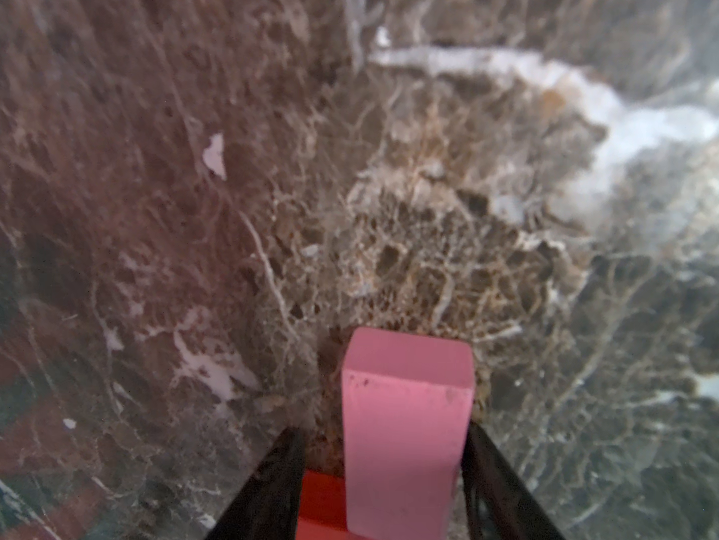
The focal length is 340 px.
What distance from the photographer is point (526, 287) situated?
2.82 inches

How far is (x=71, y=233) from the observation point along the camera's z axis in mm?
99

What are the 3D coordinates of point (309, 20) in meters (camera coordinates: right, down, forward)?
(-0.009, -0.042, 0.060)

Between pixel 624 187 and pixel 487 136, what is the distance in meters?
0.027

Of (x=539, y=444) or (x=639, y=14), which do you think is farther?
(x=539, y=444)

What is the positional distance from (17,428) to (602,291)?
0.751 feet

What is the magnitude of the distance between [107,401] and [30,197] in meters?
0.073

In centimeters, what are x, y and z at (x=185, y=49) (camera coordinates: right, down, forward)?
(-3.5, -4.2, 6.8)

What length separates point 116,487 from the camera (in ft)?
0.532

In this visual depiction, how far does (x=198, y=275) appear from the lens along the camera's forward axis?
9.4 cm

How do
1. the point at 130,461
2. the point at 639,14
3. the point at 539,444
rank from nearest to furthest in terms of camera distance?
the point at 639,14 → the point at 539,444 → the point at 130,461

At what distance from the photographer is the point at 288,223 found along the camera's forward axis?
80mm

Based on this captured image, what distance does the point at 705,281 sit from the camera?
6.2cm

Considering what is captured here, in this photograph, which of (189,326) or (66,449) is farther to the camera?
(66,449)

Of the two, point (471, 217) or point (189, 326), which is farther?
point (189, 326)

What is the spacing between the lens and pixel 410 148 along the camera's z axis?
0.214 ft

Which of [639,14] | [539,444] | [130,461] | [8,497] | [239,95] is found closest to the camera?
[639,14]

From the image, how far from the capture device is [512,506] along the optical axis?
0.066 m

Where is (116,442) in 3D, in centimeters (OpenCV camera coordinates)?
(-9.6, 6.4, 14.5)

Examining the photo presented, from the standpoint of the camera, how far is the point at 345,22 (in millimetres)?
59

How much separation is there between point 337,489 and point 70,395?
4.21 inches

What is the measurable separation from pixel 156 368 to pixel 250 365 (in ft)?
0.118
